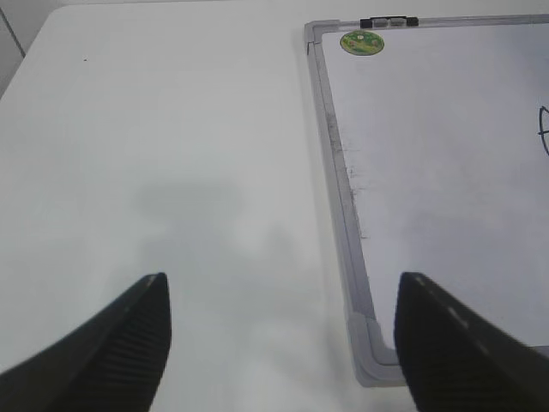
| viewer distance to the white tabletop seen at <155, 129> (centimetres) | 44.6 |
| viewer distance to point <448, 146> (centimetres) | 41.5 |
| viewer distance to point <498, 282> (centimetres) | 32.7 |
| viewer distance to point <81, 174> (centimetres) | 40.6 |
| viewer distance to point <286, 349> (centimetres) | 30.3 |
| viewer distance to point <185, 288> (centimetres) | 33.2 |
